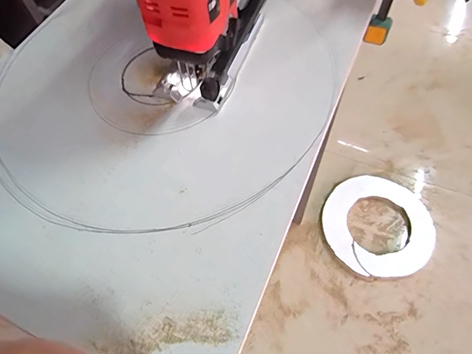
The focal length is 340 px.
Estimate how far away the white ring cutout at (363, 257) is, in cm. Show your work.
Edge pixels: (322, 227), (435, 227)
True span ≈ 37.8 cm
Apparent span = 435 − 322 = 113 px
Depth = focal length × true span ÷ apparent span = 340 × 37.8 ÷ 113 = 113.7 cm
